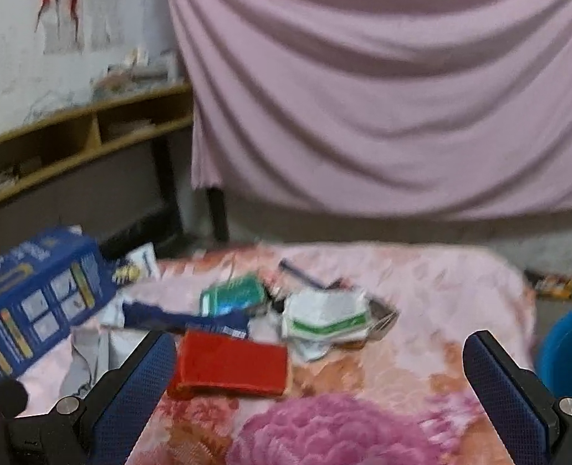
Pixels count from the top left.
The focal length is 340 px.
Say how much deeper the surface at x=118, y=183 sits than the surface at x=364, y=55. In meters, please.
0.39

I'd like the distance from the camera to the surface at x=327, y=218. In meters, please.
1.26

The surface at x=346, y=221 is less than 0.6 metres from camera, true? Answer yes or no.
no

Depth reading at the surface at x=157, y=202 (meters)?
1.49

